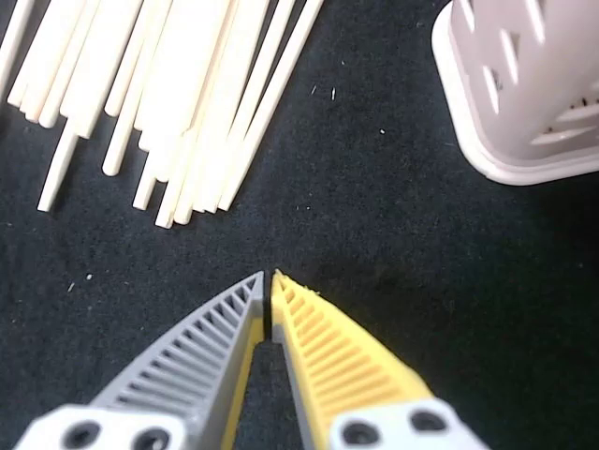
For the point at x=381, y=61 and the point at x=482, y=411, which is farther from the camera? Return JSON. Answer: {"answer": "point at x=381, y=61"}
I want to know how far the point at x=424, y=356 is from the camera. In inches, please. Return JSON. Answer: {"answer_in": 5.3}
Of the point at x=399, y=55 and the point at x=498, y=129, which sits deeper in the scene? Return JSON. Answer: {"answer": "point at x=399, y=55"}
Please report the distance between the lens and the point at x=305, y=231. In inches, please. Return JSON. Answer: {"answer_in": 5.9}
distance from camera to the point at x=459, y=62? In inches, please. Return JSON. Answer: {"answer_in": 5.5}
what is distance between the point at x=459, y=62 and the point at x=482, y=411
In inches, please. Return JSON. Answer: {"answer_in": 4.3}
